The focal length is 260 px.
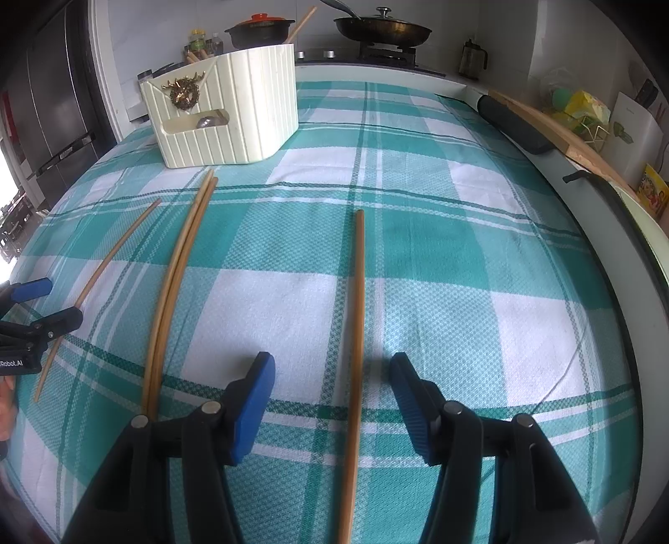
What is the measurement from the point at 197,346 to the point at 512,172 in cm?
38.0

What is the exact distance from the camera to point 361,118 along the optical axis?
0.317 meters

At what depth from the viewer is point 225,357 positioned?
12.4 cm

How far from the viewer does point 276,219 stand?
18.4cm

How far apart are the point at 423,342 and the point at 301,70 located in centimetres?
66.3

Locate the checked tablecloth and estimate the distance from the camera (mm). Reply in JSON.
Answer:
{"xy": [439, 252], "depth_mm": 164}

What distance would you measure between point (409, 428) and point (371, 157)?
0.245 meters

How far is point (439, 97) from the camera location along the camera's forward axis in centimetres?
45.0

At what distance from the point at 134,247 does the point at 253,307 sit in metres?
0.139

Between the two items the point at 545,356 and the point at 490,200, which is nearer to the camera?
the point at 545,356

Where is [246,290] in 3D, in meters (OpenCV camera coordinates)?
(-0.050, 0.001, 0.148)

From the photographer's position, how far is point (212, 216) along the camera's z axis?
190 millimetres

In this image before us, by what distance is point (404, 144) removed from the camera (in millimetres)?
263

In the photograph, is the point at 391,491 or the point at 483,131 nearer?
the point at 391,491

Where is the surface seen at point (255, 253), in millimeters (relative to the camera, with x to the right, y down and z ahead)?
(-49, -24, 165)

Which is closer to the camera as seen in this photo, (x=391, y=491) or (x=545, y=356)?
(x=391, y=491)

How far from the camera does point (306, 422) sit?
0.107 m

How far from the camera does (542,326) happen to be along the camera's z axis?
12.8cm
